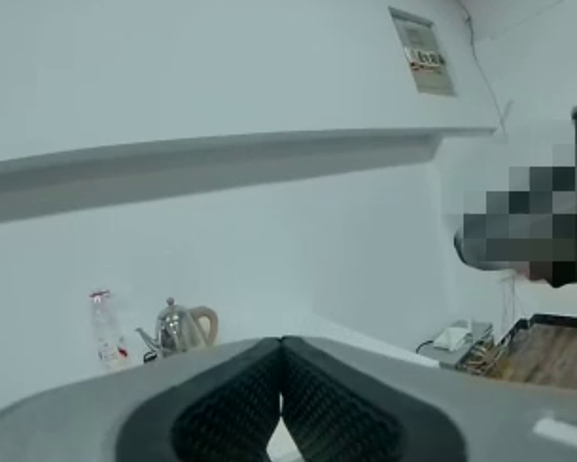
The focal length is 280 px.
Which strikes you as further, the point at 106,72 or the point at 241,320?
the point at 241,320

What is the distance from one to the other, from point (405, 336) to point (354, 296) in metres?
0.398

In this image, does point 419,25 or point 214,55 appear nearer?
point 214,55

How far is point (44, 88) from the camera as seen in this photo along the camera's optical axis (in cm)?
64.0

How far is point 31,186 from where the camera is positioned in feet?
2.423

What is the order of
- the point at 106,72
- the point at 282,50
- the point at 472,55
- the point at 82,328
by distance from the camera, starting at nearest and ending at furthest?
the point at 106,72, the point at 82,328, the point at 282,50, the point at 472,55

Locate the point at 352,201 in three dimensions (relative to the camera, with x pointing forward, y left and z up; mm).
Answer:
(1243, -285, 128)

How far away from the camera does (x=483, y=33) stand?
156.8 centimetres

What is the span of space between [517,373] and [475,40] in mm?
2251

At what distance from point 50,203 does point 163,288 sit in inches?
18.67

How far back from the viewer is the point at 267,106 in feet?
3.072

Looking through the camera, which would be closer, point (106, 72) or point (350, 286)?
point (106, 72)

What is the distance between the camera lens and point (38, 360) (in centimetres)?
72.7

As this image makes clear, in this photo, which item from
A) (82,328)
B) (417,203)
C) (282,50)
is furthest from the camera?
(417,203)

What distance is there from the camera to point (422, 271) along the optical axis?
55.42 inches

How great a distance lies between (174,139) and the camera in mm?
805

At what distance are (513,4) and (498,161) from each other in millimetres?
1150

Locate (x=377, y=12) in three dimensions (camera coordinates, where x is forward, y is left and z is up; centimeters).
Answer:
(124.6, -48.6, 116.4)

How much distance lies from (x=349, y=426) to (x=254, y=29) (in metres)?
1.209

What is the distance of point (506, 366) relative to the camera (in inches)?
48.08

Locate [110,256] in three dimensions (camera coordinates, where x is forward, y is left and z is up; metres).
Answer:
(0.846, 0.579, -0.092)

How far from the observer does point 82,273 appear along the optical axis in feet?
2.641

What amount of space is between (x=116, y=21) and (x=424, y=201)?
159.7cm
